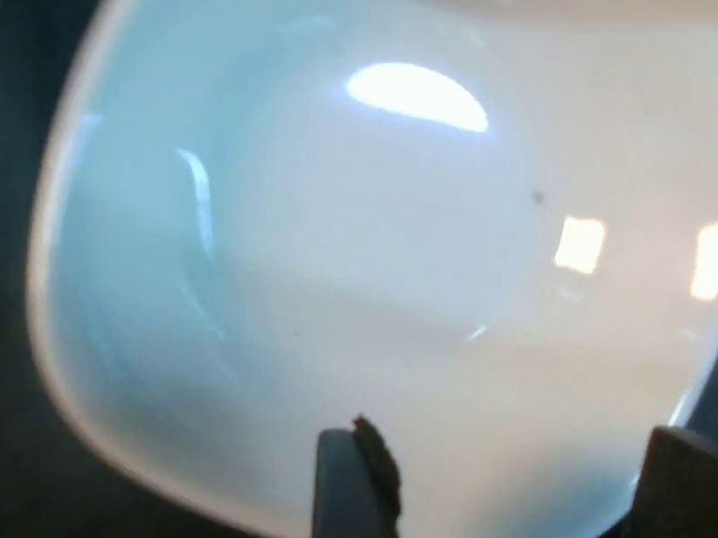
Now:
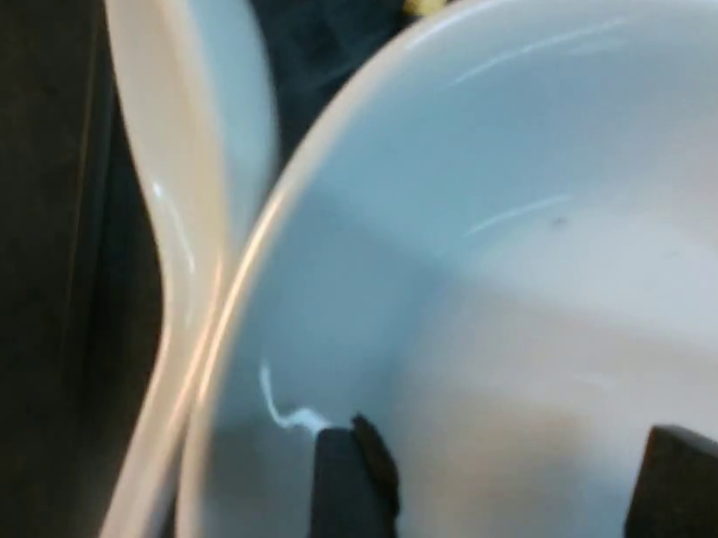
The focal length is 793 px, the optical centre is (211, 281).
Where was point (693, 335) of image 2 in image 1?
[226, 236]
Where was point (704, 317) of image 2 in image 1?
[233, 222]
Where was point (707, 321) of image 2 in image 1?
[235, 225]
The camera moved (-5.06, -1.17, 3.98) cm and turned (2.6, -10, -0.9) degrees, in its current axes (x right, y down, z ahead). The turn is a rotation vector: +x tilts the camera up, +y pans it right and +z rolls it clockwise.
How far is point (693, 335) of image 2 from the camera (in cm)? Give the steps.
In image 1: (226, 236)
Lens distortion: small
Without the rotation = (226, 236) rotated by (-2.6, 10, 0.9) degrees = (367, 273)
Shift in x = 367 − 693 = -326 px
Pixels from centre = 367 − 211 = 156 px
Depth = (focal length × move right − pixels from centre × move ahead) / shift = (793 × (-5.06) − 156 × 3.98) / (-326) = (-4012.58 − 620.88) / (-326) = -4633.46 / (-326) = 14.2 cm
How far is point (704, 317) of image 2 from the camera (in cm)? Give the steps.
In image 1: (233, 222)
Lens distortion: small
Without the rotation = (233, 222) rotated by (-2.6, 10, 0.9) degrees = (374, 259)
Shift in x = 374 − 704 = -330 px
Pixels from centre = 374 − 211 = 163 px
Depth = (focal length × move right − pixels from centre × move ahead) / shift = (793 × (-5.06) − 163 × 3.98) / (-330) = (-4012.58 − 648.74) / (-330) = -4661.32 / (-330) = 14.1 cm
